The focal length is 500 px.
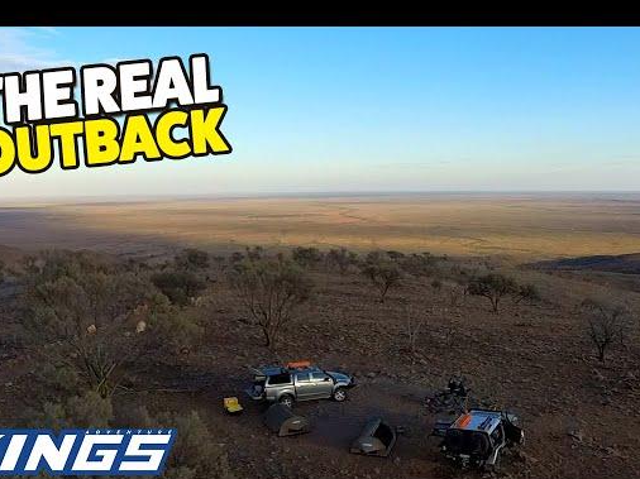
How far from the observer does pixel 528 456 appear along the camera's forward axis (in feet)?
35.0

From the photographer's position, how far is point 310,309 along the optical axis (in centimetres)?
2457

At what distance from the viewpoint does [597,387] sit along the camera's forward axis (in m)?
14.6

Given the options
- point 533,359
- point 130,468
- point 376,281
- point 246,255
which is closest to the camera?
point 130,468

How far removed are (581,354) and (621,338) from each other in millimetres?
2105

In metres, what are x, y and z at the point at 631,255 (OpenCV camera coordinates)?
(36.23, 1.92, 56.42)

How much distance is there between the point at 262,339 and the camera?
790 inches

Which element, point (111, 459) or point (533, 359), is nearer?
point (111, 459)

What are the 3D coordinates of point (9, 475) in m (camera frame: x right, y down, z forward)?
(-4.42, 3.38, 7.17)

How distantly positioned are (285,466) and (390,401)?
439 cm

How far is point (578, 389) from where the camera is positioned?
47.3ft

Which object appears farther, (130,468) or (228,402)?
(228,402)

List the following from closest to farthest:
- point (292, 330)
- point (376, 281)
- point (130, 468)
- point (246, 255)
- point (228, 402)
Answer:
point (130, 468), point (228, 402), point (292, 330), point (376, 281), point (246, 255)

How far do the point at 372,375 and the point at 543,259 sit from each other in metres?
52.3

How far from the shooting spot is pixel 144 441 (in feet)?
25.0

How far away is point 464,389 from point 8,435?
1098 cm

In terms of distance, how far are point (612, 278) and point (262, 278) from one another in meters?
31.3

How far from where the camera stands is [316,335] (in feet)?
67.1

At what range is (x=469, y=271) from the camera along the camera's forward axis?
1741 inches

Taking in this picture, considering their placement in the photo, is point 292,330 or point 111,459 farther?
point 292,330

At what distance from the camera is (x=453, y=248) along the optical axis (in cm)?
7470

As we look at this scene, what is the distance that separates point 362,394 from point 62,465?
29.7ft

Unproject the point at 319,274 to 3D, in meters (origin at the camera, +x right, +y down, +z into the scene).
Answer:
(-0.02, 2.71, 37.72)
